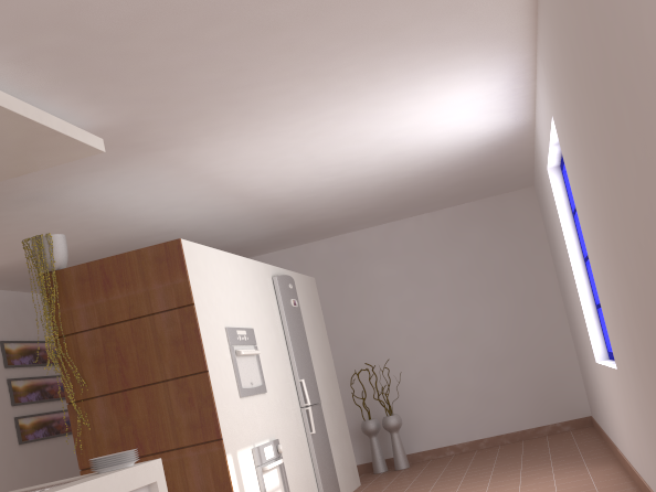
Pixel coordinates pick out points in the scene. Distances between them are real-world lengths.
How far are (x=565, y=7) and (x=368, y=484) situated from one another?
245 inches

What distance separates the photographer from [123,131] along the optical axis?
5187 mm

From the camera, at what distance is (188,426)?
223 inches

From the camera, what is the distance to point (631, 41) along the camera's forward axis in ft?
7.88

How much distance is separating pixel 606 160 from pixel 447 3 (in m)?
1.30

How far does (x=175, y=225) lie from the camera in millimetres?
7950

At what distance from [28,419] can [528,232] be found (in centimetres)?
522

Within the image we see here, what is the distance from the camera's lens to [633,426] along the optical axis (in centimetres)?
506

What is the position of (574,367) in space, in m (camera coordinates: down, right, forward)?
(1.23, 2.49, 9.80)

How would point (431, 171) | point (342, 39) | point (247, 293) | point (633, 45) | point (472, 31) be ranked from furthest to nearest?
point (431, 171) > point (247, 293) > point (472, 31) > point (342, 39) > point (633, 45)

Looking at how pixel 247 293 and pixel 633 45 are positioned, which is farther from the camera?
pixel 247 293

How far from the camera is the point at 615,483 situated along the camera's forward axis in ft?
19.4

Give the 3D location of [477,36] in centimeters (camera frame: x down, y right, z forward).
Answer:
(-105, 75, 494)

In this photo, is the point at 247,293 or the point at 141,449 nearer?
the point at 141,449

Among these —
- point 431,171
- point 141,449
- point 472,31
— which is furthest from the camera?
point 431,171

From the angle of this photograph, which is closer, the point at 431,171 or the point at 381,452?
the point at 431,171

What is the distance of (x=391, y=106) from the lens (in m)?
5.86

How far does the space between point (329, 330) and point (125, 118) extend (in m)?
5.68

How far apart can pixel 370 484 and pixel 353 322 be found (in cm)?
196

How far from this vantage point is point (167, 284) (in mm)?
5774

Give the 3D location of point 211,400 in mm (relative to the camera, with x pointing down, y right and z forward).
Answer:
(899, -674, 5651)

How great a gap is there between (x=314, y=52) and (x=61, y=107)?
47.6 inches

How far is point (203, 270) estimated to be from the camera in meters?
6.07
